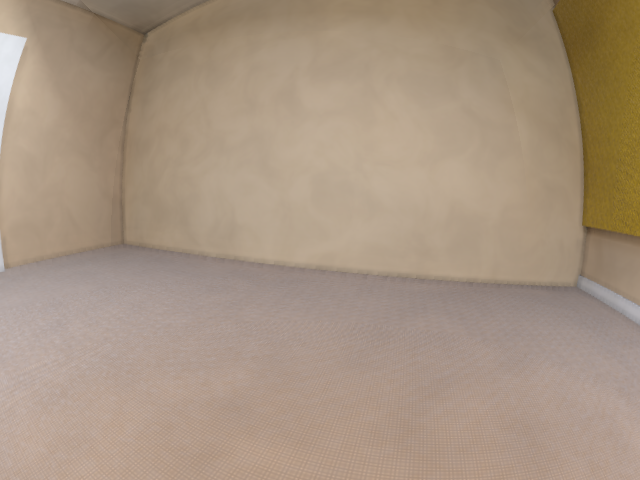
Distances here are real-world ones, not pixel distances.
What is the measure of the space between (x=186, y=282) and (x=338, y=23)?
2.110 meters

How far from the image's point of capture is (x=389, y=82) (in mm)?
1527

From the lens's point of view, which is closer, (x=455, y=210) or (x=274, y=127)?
(x=455, y=210)

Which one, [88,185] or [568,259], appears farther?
[88,185]

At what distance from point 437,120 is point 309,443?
176.2cm

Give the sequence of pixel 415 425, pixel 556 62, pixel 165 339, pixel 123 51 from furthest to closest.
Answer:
1. pixel 123 51
2. pixel 556 62
3. pixel 165 339
4. pixel 415 425

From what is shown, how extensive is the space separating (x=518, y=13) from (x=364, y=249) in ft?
7.518

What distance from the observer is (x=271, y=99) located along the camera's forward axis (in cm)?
178.3

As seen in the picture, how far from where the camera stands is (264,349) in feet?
2.697

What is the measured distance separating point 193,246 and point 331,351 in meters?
1.808

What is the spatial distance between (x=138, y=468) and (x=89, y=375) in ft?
1.297

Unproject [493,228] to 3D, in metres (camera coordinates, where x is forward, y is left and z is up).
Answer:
(1.468, -1.121, 0.074)

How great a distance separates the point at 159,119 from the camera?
2.145 meters

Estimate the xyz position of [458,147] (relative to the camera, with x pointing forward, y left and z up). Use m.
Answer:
(1.467, -0.881, 0.589)

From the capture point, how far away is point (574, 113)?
1126mm

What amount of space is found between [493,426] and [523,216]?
57.66 inches

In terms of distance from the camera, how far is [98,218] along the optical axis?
2171 millimetres

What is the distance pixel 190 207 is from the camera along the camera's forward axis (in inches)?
84.01

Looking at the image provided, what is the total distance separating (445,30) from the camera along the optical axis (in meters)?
1.331

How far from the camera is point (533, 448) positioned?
1.041ft

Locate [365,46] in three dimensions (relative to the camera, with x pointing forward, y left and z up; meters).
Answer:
(1.524, -0.323, 1.373)

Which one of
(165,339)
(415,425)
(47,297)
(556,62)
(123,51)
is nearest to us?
(415,425)

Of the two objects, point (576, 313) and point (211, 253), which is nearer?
point (576, 313)
